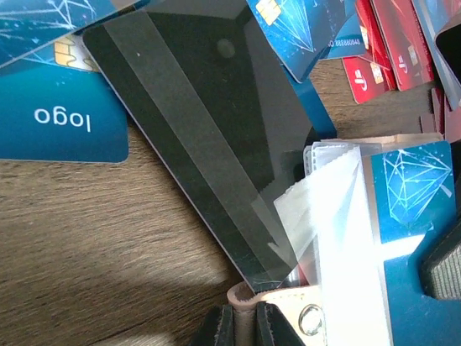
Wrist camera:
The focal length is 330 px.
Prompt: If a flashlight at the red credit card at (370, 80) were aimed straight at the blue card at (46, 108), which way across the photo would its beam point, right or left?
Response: left

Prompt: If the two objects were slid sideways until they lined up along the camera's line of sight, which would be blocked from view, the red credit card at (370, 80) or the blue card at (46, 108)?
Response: the red credit card

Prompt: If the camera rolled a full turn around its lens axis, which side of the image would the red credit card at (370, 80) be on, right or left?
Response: right

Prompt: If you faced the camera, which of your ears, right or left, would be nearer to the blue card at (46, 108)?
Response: right

